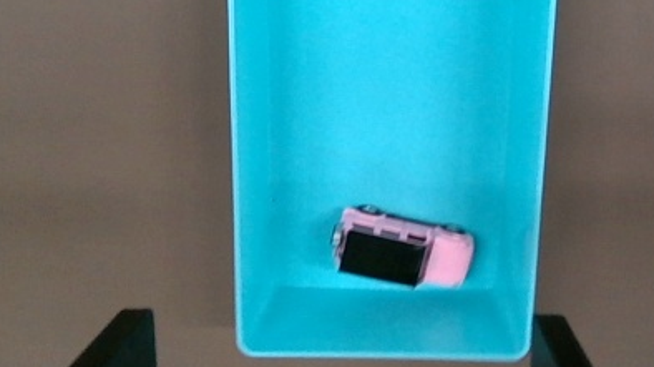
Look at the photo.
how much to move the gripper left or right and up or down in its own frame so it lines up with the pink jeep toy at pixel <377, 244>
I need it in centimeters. Right 0.3 centimetres and down 11.6 centimetres
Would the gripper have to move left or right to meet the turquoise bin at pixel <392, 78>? Right
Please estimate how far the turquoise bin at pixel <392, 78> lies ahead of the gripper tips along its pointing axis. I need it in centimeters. 41.9 centimetres
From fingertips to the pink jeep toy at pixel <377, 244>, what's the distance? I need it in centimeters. 40.0 centimetres
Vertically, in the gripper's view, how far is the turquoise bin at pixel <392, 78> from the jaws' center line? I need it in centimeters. Up 2.5 centimetres
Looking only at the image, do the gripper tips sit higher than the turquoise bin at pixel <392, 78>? No
